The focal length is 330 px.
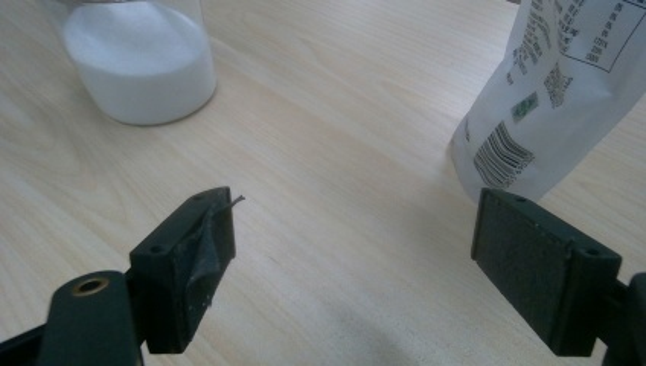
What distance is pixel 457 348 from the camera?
0.135 metres

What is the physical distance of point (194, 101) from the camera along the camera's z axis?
8.36 inches

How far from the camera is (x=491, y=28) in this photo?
1.041 feet

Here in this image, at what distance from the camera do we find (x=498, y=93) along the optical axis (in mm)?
171

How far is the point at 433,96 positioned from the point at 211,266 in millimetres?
216

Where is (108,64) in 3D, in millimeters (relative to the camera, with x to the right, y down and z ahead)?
(-116, -65, 178)

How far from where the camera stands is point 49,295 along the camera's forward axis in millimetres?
143

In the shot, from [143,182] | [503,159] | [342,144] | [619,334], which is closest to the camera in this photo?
[619,334]

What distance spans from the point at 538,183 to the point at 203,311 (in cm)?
15.1

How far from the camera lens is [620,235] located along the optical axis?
7.02 inches

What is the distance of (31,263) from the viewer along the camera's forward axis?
0.499 ft

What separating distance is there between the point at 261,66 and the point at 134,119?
10.1cm

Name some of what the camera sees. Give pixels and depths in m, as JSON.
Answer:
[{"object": "white pouch", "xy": [547, 92], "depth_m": 0.139}, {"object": "jar", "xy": [136, 61], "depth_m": 0.179}]

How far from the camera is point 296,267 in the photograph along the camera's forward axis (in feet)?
0.510

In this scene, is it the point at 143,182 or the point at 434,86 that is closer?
the point at 143,182

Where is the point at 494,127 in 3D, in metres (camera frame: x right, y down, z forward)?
(0.086, -0.028, 0.163)

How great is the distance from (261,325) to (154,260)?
88mm

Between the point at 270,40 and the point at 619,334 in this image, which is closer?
the point at 619,334
